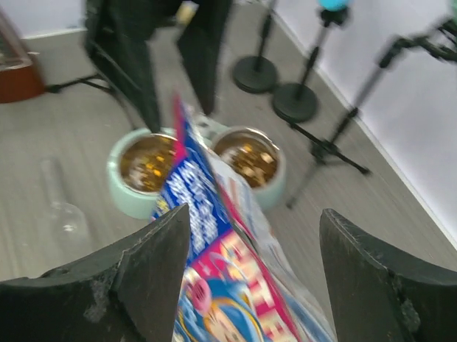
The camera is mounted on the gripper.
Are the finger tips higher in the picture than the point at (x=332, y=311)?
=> yes
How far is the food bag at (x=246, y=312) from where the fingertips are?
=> 5.4 in
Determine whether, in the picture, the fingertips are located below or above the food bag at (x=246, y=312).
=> above
